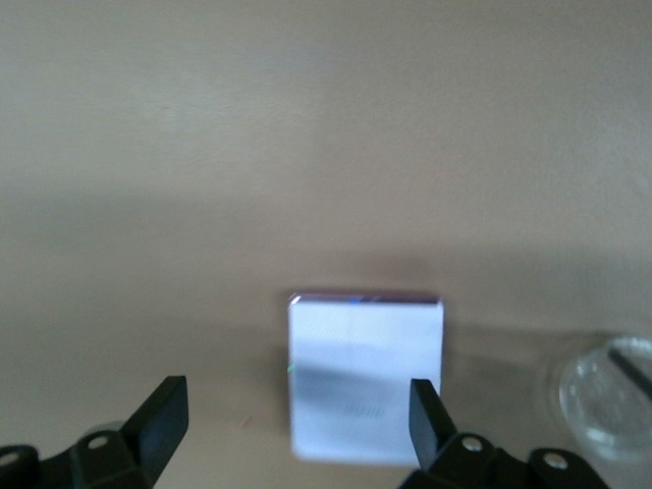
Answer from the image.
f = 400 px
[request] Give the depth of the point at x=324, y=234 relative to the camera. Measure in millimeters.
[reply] 202
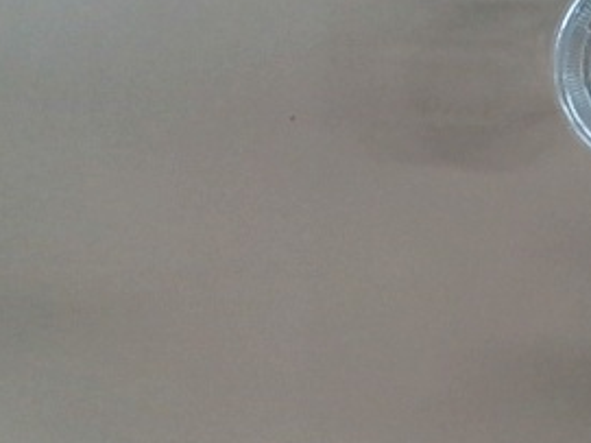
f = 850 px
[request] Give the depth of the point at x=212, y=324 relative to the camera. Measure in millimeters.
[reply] 588
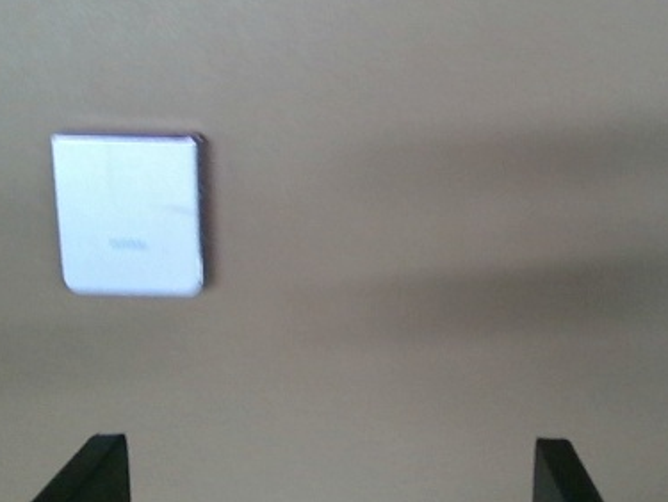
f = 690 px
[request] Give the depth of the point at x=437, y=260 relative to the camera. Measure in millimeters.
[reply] 375
